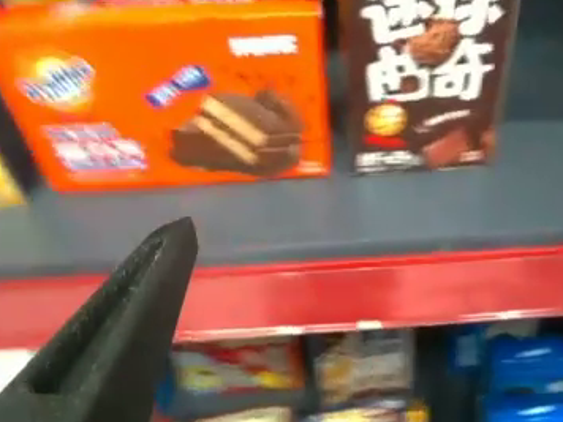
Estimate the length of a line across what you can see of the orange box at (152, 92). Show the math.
Physical size ≈ 18.7 cm
Endpoints: (4, 100), (325, 83)
Size in the image = sqrt((325 - 4)^2 + (100 - 83)^2) = 321 px
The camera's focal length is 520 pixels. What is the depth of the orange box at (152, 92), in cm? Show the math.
Distance from the camera = focal length * physical size / size in the image = 520 * 18.7 / 321 = 30.3 cm
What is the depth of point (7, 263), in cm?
30.6
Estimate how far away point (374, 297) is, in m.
0.297
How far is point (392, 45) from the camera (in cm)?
28.4
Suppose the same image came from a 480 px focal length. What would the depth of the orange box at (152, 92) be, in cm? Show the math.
Distance from the camera = focal length * physical size / size in the image = 480 * 18.7 / 321 = 28.0 cm
